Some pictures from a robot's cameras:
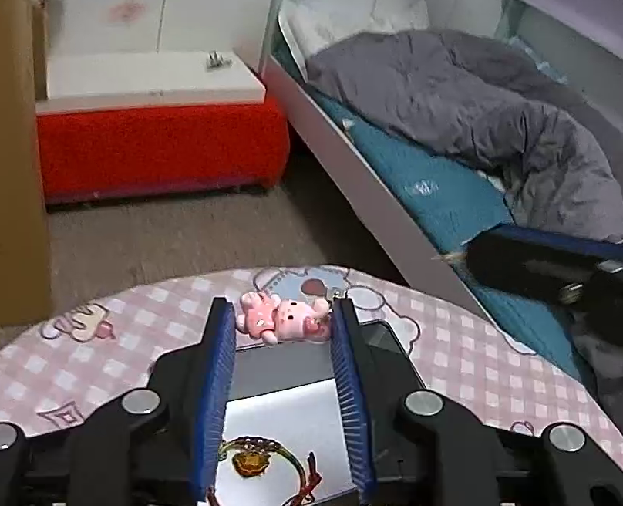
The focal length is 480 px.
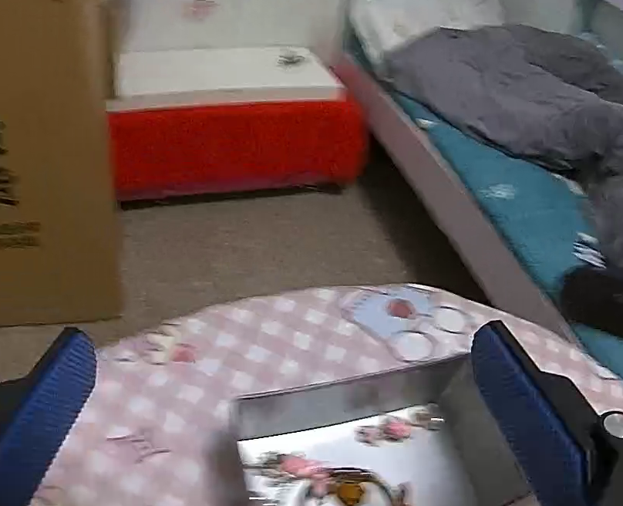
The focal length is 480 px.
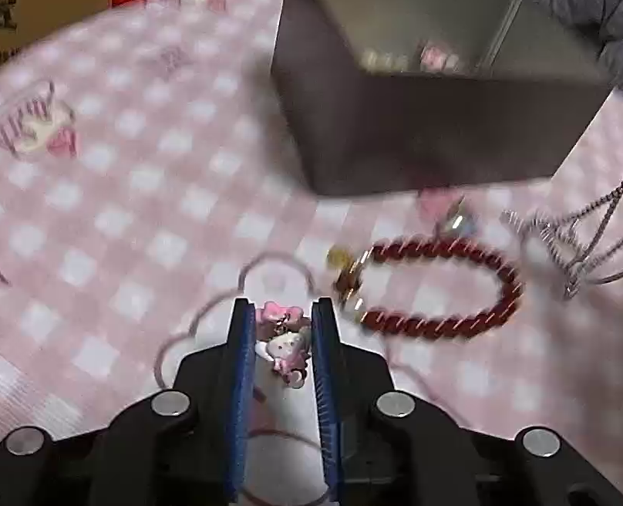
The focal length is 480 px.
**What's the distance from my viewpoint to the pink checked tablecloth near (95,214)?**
approx. 6.6 inches

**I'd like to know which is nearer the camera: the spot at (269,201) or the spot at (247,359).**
the spot at (247,359)

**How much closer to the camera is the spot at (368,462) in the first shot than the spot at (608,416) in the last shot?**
3.5 inches

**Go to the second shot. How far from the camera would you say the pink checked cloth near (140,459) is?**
approx. 9.9 inches

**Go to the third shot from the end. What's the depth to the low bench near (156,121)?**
approx. 47.1 inches

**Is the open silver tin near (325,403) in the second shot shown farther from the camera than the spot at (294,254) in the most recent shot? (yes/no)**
yes

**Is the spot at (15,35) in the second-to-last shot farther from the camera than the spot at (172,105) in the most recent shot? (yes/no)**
yes

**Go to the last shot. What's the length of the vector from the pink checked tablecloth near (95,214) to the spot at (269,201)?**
approx. 2.7 inches

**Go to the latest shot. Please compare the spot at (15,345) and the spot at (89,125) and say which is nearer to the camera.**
the spot at (15,345)

